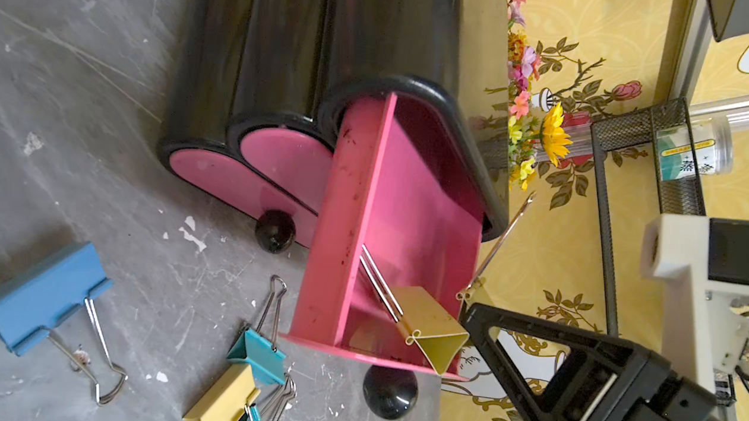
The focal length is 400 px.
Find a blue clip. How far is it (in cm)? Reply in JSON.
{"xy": [30, 306], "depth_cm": 17.6}
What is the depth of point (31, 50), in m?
0.195
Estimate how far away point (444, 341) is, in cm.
20.1
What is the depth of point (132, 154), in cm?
23.8
